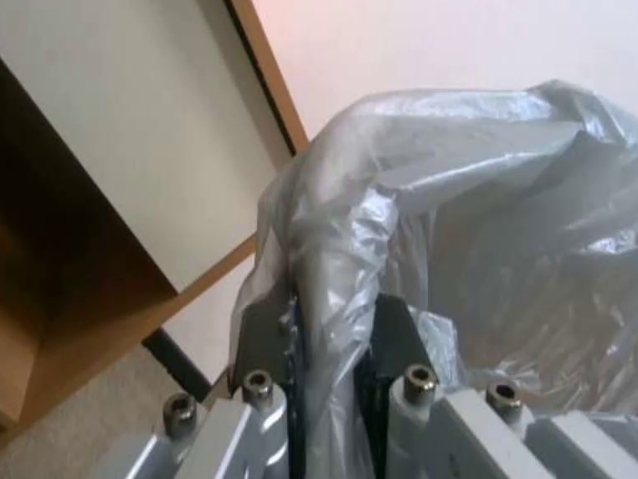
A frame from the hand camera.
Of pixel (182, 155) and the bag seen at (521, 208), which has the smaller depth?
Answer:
the bag seen at (521, 208)
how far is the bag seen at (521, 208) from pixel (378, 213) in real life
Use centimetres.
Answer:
roughly 8.0 centimetres
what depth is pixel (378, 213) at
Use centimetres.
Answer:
roughly 13.0 centimetres
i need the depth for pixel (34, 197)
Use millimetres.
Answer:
roughly 559 millimetres
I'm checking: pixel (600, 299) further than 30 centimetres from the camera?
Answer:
no
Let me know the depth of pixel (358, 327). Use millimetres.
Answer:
roughly 114 millimetres
